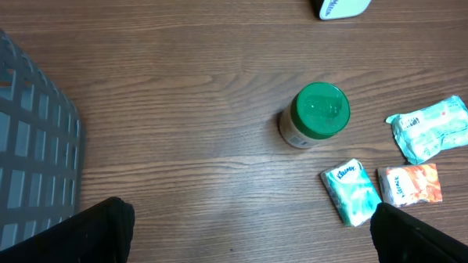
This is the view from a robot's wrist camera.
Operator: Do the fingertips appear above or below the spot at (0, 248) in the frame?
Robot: above
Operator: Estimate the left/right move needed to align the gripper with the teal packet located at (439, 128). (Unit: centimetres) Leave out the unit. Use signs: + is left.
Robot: -27.7
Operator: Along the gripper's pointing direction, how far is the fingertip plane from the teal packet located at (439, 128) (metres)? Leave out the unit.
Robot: 0.259
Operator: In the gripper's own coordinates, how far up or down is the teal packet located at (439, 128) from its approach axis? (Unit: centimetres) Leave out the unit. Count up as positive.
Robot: -9.9
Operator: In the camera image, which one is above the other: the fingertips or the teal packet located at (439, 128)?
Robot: the teal packet located at (439, 128)
